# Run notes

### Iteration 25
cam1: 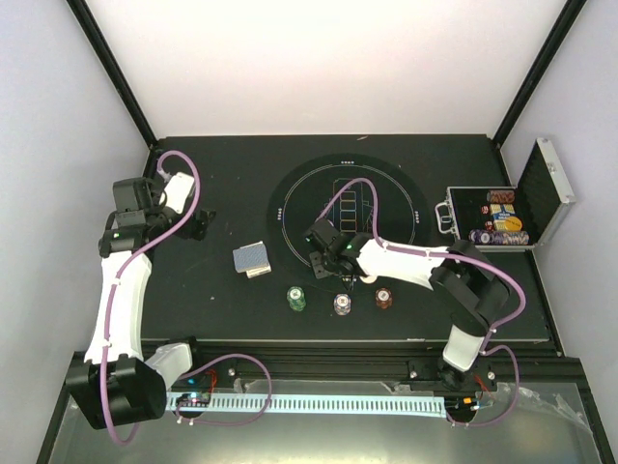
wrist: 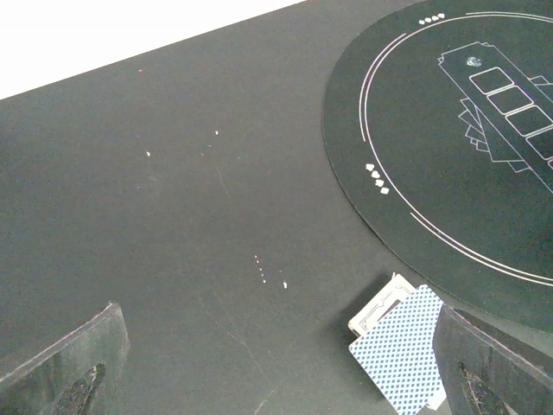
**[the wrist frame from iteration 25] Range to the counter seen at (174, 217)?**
36.4 cm.


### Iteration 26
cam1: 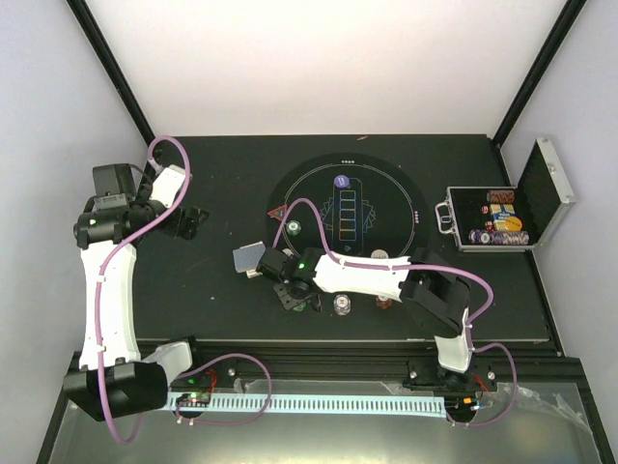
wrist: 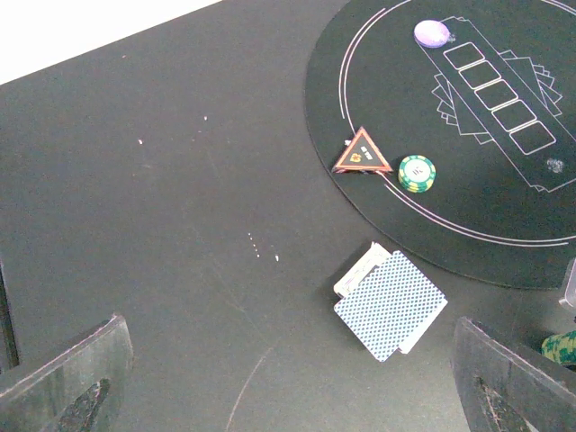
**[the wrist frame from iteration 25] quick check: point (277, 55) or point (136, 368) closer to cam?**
Point (136, 368).

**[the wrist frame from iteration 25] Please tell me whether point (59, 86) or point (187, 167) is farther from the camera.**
Point (59, 86).

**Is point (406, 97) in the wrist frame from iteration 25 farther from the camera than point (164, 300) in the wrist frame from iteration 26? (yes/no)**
Yes.

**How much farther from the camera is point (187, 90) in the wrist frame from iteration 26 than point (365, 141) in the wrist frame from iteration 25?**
6.6 cm.

